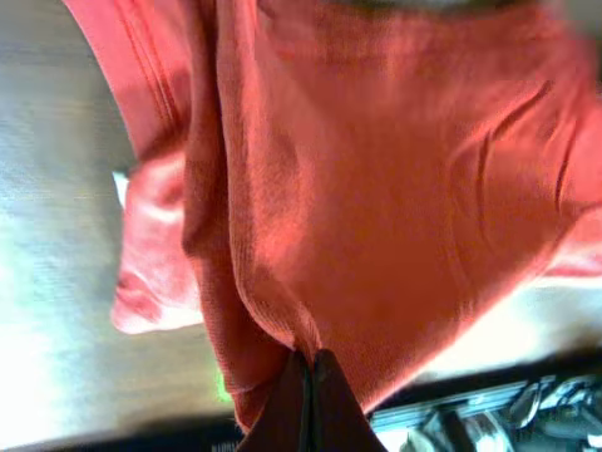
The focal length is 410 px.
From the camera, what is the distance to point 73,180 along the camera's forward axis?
0.190m

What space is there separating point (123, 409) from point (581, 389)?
53.6 cm

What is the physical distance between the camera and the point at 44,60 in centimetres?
15.6

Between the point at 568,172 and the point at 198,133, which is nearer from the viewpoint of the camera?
the point at 198,133

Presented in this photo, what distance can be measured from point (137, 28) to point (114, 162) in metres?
0.063

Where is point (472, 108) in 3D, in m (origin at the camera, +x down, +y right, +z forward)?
(-0.064, 0.093, 0.217)

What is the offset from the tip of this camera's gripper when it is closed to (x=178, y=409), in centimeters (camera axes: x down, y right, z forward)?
(12.1, -10.5, 25.0)

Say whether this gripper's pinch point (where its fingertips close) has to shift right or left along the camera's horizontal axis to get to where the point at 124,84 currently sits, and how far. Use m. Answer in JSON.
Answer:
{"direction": "left", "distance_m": 0.072}

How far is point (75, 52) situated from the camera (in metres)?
0.157

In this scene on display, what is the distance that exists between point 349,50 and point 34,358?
10.32 inches

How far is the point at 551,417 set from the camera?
52.5 centimetres

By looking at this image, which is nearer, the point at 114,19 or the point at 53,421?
the point at 114,19

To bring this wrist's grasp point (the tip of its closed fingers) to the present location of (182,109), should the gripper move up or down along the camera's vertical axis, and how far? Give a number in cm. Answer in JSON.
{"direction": "up", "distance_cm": 8.2}

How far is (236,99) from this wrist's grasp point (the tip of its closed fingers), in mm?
106

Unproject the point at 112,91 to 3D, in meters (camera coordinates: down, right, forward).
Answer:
(-0.055, -0.077, 0.168)

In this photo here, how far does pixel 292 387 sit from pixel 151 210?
0.134m

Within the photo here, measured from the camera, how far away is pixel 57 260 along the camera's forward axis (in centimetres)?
21.7

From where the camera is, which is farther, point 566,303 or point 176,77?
point 566,303

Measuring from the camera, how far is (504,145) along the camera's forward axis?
0.770 ft

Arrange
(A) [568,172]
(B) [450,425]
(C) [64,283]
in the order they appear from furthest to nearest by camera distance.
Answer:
(B) [450,425] → (A) [568,172] → (C) [64,283]

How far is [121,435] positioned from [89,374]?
0.320ft

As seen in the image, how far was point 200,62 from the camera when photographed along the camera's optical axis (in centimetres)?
15.5

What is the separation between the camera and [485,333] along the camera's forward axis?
0.401 meters

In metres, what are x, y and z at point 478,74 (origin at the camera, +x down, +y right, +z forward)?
(-0.078, 0.092, 0.207)

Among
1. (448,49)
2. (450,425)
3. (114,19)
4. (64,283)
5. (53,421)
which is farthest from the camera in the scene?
(450,425)

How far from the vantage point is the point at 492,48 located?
20.0cm

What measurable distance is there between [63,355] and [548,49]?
338 mm
